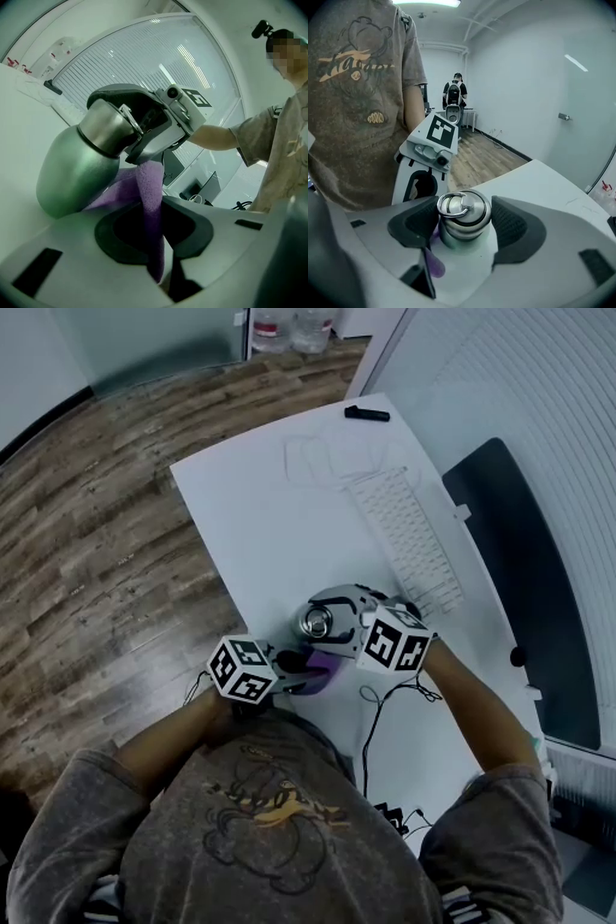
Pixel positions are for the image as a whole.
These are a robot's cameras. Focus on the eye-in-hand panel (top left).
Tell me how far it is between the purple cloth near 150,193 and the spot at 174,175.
73.8 centimetres
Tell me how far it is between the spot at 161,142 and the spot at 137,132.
2.5 centimetres
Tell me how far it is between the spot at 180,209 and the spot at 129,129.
7.7 centimetres
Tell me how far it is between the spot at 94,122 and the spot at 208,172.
127.9 centimetres
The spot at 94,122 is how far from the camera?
6.3 centimetres
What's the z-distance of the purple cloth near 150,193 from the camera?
8.7 centimetres
